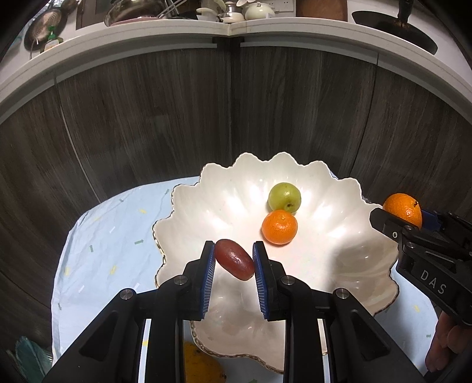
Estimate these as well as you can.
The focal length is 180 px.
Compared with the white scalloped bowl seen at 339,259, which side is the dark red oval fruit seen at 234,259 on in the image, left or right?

left

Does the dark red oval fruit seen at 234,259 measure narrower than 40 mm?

yes

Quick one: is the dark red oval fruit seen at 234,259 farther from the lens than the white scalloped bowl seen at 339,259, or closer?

closer

